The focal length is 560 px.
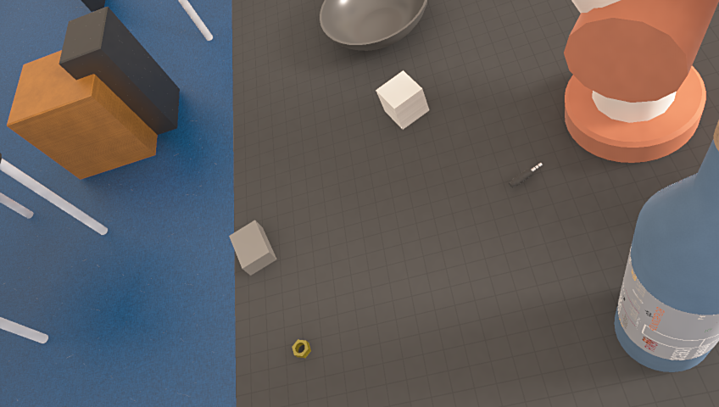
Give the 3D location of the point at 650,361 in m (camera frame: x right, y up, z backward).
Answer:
(0.239, -0.130, -0.458)

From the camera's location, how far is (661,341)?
40.8 centimetres

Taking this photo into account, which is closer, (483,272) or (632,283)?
(632,283)

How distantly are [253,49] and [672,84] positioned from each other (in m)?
0.581

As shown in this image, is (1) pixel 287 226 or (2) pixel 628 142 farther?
(1) pixel 287 226

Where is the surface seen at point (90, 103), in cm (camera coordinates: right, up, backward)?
(-84.2, 31.4, -174.7)

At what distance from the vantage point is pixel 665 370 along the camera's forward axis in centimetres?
46.6

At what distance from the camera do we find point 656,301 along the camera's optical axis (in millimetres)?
360

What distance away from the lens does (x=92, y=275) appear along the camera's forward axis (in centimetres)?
180.9

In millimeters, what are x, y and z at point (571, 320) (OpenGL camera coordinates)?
(195, -107, -512)

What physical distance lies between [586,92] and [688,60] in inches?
5.79

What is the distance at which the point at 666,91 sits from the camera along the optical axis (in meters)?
0.472

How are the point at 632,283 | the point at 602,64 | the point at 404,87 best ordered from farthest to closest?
the point at 404,87 → the point at 602,64 → the point at 632,283

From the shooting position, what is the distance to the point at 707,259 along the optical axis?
30.3 cm

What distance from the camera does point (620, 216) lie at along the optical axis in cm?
54.5

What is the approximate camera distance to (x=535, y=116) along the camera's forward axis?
63.1 centimetres

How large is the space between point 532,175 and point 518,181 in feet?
0.062

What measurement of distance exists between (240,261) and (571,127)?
0.389 m

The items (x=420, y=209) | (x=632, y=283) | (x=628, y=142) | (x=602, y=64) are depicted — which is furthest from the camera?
(x=420, y=209)

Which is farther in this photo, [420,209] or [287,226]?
[287,226]

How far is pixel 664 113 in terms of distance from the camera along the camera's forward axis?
0.546 m

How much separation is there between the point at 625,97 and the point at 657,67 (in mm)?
51

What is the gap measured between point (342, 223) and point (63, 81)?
5.078 feet
